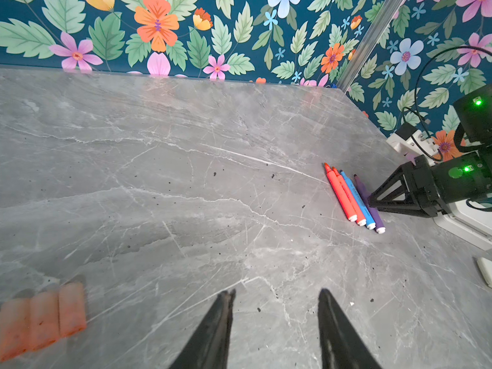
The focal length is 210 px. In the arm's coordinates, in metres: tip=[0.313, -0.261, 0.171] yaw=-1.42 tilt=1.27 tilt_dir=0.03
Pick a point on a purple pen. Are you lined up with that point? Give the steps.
Purple pen: pixel (361, 189)
Where the gripper would land if it went straight down: (213, 359)
Offset right in the picture ≈ 0.239 m
Offset up in the picture ≈ 0.255 m
Picture right, in the arm's axes = (cos(yaw), sin(yaw)) = (cos(-1.42), sin(-1.42)) = (0.150, -0.989)
Picture up, in the arm's axes = (-sin(yaw), cos(yaw)) = (0.989, 0.150)
Move = offset right × picture right + offset up × picture up = 0.239 × (0.150, -0.989) + 0.255 × (0.989, 0.150) = (0.288, -0.198) m
Target = tip + move = (0.313, -0.261) + (0.288, -0.198) = (0.601, -0.459) m
Distance to move = √(0.288² + (-0.198)²) = 0.349 m
Lined up (within 0.02 m)? 0.349 ≥ 0.02, so no
